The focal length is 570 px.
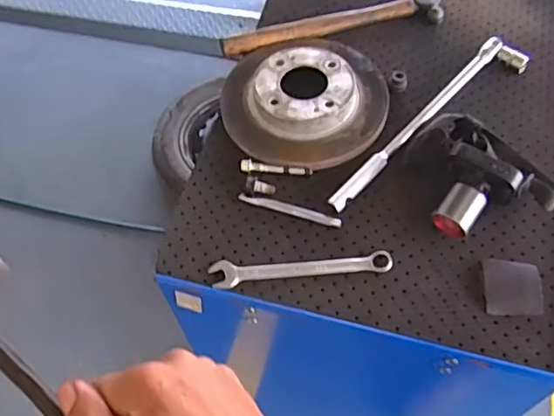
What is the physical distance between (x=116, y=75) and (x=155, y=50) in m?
0.18

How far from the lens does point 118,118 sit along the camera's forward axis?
2.15 m

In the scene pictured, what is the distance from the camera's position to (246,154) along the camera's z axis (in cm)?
74.7

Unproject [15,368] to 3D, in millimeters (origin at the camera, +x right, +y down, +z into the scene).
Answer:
(-179, 109, 390)

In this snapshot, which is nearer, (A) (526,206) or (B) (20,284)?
(A) (526,206)

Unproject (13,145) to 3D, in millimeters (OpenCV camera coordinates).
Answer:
(-1037, -246, 2249)

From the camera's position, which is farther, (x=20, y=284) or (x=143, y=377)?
(x=20, y=284)

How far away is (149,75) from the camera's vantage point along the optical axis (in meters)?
2.15

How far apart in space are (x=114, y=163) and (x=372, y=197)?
156.6cm

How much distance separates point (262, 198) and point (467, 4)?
1.532 ft

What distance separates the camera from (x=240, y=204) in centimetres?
71.3

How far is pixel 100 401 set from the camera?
13.02 inches

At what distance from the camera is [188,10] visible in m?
2.36

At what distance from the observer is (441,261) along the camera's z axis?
2.163 ft

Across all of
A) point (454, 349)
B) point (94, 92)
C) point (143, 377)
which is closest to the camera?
point (143, 377)

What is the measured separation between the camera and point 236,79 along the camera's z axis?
78.7cm

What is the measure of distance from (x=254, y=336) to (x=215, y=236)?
939 millimetres

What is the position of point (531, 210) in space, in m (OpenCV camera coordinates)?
(0.308, 0.003, 0.690)

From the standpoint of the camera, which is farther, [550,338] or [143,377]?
[550,338]

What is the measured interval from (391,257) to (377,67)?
30.7 cm

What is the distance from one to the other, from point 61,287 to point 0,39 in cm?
102.3

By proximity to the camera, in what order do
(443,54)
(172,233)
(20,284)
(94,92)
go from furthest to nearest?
(94,92) → (20,284) → (443,54) → (172,233)

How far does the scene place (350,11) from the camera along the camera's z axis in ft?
2.85
